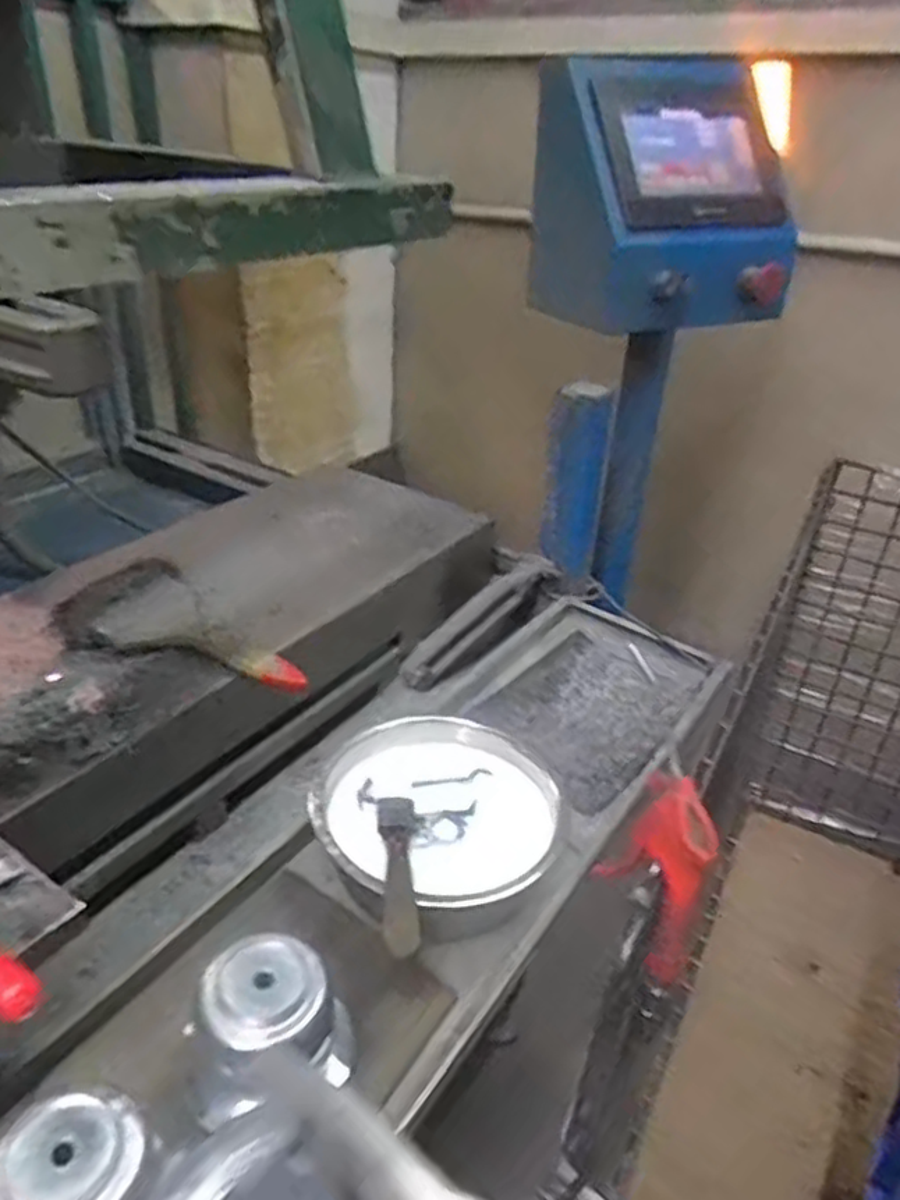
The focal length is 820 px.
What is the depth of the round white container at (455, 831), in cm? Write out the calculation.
Opposite edges: (309, 818), (562, 818)
Real size: about 17.6 cm
Size in pixels = 562 - 309 = 253 px
Distance = focal length * real size / size in pixels = 820 * 17.6 / 253 = 57.0 cm
